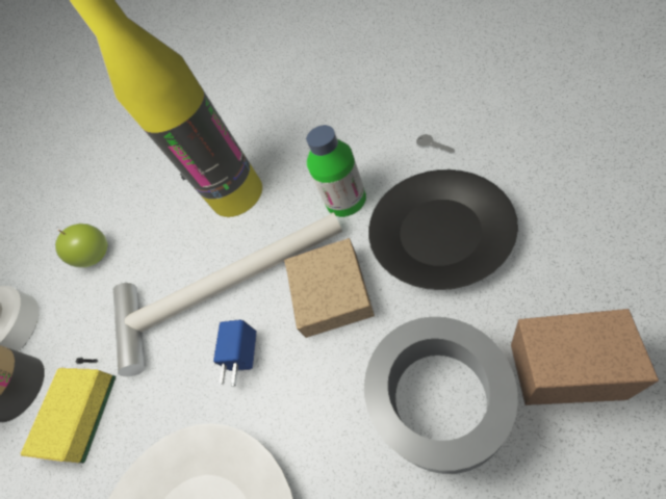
The scene depth at point x=521, y=182 is 43.9 cm.
The scene depth at the sponge at x=69, y=415 is 40.7 cm.
The scene depth at the key at x=429, y=141 is 50.0 cm.
